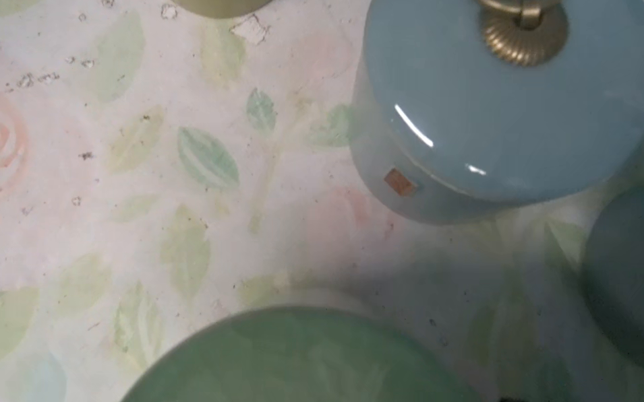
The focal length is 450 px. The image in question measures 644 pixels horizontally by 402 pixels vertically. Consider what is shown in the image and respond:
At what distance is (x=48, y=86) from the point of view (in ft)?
0.68

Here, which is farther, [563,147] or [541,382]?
[541,382]

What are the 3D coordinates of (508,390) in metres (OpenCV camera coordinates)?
(0.075, 0.071, 0.199)

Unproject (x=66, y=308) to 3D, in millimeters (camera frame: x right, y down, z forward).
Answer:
(-112, 43, 194)

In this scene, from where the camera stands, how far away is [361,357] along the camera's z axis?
0.250 ft

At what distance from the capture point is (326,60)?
0.21 metres

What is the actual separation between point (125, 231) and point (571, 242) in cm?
19.6

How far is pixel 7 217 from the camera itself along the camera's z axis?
19.8 cm

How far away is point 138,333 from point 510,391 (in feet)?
0.51

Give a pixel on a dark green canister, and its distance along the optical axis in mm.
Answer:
[268,375], 75 mm

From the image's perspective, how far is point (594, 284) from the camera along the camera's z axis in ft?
0.65

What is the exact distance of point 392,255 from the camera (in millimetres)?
203

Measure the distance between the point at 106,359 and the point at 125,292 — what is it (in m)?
0.03

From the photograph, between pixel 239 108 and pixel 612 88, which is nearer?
pixel 612 88

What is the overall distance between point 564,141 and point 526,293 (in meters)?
0.10

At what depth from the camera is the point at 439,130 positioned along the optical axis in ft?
0.38

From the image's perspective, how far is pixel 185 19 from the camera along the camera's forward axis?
0.21 meters
